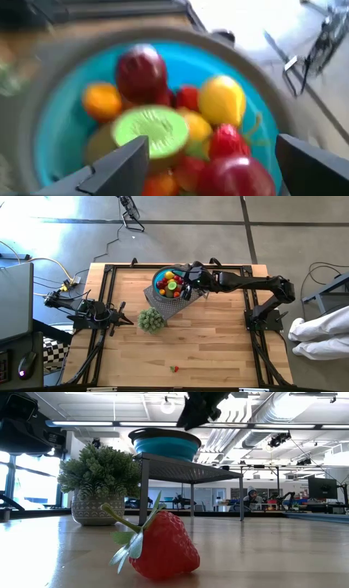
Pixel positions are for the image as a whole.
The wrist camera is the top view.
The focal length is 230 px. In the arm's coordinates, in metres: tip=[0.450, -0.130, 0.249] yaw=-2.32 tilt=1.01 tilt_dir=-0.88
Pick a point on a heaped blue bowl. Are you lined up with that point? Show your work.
Heaped blue bowl: at (55, 146)
Going straight down, the gripper lands at: (195, 178)
Error right in the picture ≈ -0.095 m
Error up in the picture ≈ 0.020 m
Picture right, in the arm's axes = (cos(yaw), sin(yaw)) = (cos(-2.32), sin(-2.32)) = (-0.681, -0.732)
Picture up, in the arm's axes = (-sin(yaw), cos(yaw)) = (0.732, -0.681)
Move = error right × picture right + error up × picture up = -0.095 × (-0.681, -0.732) + 0.020 × (0.732, -0.681) = (0.079, 0.056) m
Target = tip + move = (0.450, -0.130) + (0.079, 0.056) = (0.529, -0.074) m
Length of the move = √(0.079² + 0.056²) = 0.097 m
Lined up (within 0.02 m)? 0.097 ≥ 0.02, so no
